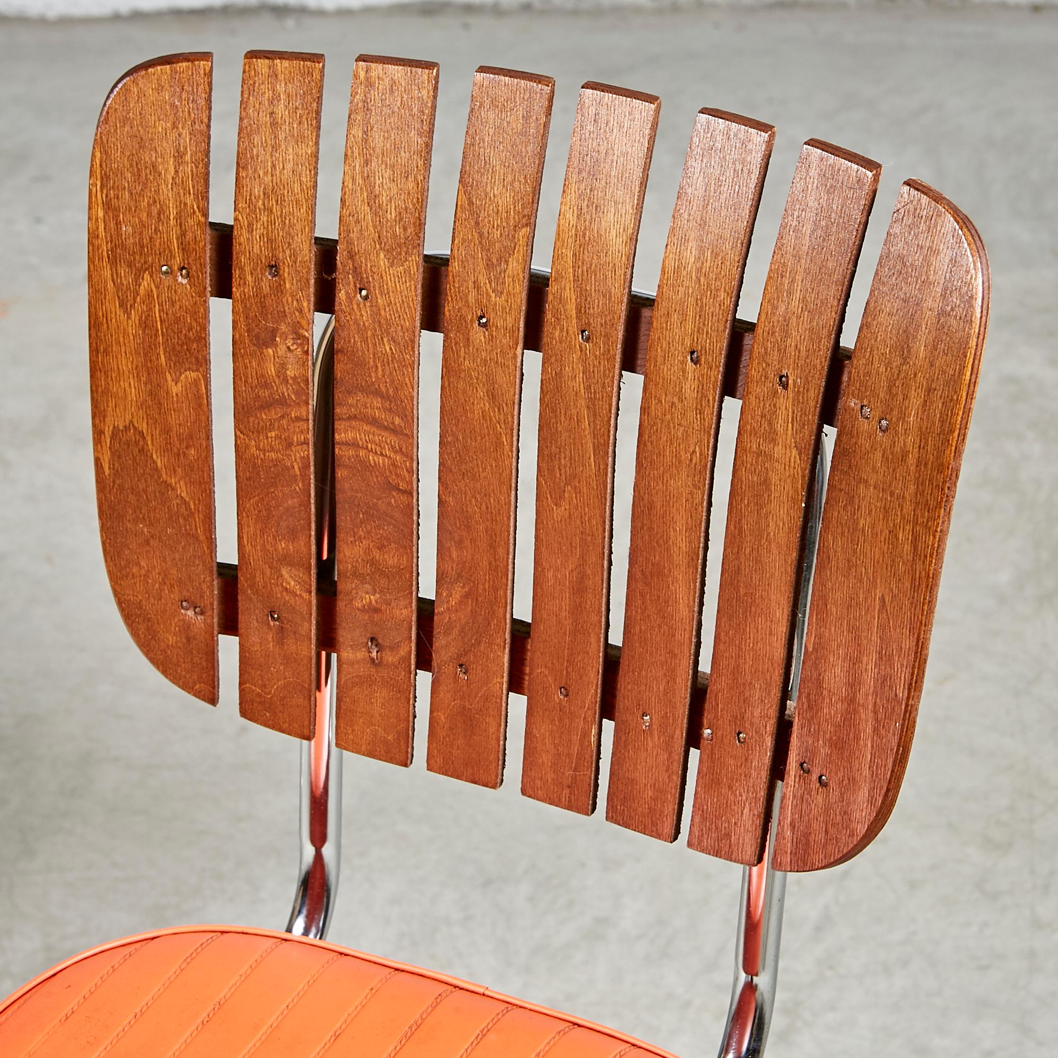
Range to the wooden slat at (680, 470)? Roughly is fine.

Its depth is about 1.00 meters.

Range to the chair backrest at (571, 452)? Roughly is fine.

Its depth is about 1.02 meters.

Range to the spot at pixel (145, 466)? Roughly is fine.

Its depth is about 1.10 meters.

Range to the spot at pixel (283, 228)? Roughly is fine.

Its depth is about 1.04 meters.

